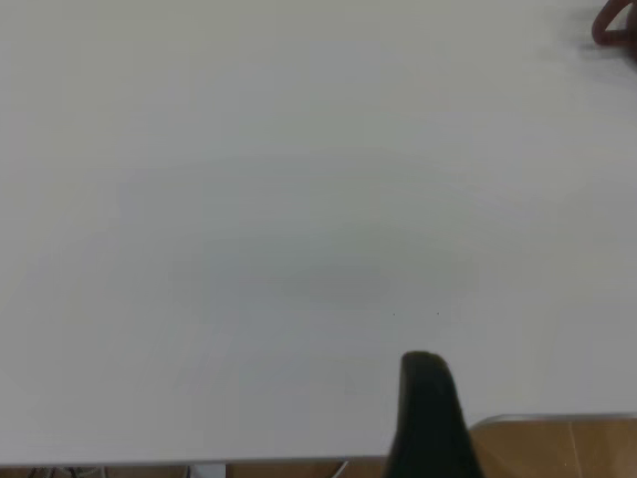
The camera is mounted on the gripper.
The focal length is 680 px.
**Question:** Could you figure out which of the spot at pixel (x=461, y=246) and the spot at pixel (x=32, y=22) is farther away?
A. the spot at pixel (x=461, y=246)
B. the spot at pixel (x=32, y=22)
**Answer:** B. the spot at pixel (x=32, y=22)

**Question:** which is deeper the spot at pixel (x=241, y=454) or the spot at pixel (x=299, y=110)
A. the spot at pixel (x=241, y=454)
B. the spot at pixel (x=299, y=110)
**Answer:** B. the spot at pixel (x=299, y=110)

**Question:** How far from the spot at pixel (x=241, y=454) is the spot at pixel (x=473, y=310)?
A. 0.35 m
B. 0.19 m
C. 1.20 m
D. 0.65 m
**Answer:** B. 0.19 m

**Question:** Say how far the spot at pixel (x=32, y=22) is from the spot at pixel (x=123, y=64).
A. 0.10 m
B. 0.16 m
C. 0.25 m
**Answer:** A. 0.10 m

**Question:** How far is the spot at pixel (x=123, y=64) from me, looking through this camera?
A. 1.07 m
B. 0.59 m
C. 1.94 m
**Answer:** B. 0.59 m

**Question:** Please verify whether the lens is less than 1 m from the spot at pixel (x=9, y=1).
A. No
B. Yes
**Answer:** B. Yes

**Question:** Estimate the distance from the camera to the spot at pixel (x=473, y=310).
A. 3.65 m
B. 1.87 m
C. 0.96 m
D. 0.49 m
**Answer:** D. 0.49 m

